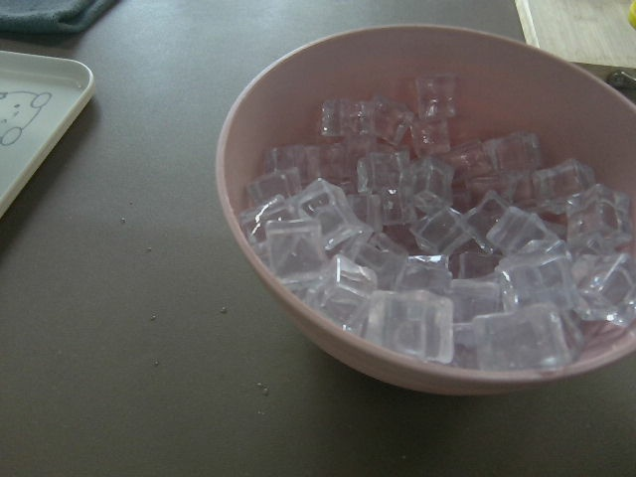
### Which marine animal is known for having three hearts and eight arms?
The octopus

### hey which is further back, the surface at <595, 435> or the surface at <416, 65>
the surface at <416, 65>

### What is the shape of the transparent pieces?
Roughly cubic

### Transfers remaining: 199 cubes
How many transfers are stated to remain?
The stated number of remaining transfers is 199 cubes.

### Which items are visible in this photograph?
The photograph shows a pink bowl of clear cubes, part of a white tray with a line drawing on it, a dark cloth, a light wooden board and a grey surface.

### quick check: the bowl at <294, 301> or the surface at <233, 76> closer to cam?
the bowl at <294, 301>

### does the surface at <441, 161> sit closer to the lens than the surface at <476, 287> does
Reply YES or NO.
NO

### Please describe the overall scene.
A pink bowl holding many clear, ice-like cubes rests on a grey surface. Part of a pale tray is visible at the left, with a dark cloth above it, and a light wooden board appears in the upper right corner. A few tiny droplets or specks are scattered on the surface.

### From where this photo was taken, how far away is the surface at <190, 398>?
~0.230 meters

